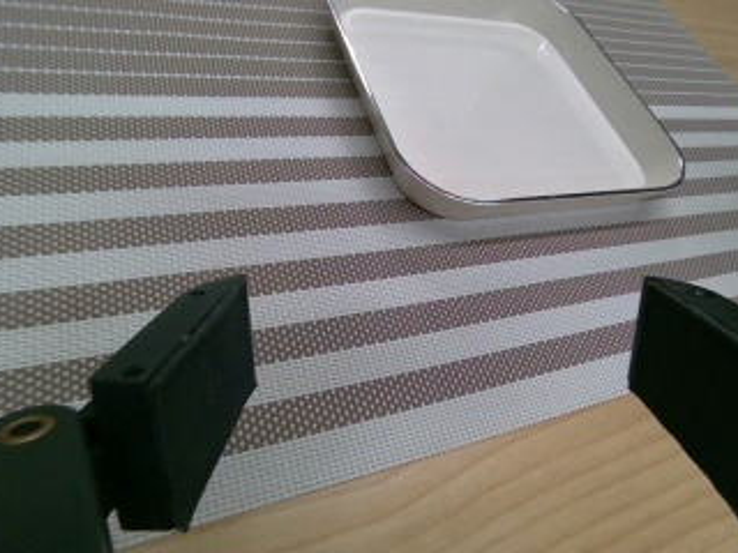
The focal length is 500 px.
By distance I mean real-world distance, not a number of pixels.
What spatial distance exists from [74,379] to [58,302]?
2.3 cm

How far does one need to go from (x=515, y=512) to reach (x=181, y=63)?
201 millimetres

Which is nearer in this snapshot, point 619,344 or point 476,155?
point 619,344

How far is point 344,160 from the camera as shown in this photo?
0.646 ft

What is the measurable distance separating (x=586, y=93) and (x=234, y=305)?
0.828 ft

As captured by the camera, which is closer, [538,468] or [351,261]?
[538,468]

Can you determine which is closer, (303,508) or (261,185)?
(303,508)

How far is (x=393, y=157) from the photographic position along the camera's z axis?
0.618 feet

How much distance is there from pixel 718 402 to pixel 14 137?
0.20 meters

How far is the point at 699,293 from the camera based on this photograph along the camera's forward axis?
0.273 ft

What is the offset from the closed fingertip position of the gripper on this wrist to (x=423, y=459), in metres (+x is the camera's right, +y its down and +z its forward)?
(-0.001, 0.045, 0.031)

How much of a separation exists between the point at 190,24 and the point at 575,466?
0.23m

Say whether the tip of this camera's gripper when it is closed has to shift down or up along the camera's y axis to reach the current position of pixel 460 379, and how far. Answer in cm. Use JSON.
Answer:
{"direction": "down", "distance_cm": 2.6}

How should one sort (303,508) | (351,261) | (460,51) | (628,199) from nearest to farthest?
(303,508) < (351,261) < (628,199) < (460,51)

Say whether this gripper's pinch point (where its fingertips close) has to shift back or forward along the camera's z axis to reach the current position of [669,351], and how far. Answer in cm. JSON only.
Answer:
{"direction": "back", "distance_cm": 2.9}

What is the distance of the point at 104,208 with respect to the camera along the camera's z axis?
160mm

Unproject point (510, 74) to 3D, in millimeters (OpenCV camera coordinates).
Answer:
(75, -107, 260)

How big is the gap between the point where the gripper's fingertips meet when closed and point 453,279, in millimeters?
69

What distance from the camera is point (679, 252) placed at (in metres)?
0.22

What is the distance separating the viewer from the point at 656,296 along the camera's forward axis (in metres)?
0.09

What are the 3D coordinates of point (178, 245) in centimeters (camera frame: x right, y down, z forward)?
(-5.9, -1.0, 16.0)

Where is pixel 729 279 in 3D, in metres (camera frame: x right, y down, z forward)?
(0.167, 0.002, 0.221)

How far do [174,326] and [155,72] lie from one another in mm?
155

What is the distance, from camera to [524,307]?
0.18 m

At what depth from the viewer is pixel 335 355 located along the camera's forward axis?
0.503 feet

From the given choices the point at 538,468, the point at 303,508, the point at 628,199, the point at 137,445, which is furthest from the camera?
the point at 628,199

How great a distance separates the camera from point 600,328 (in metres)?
0.19
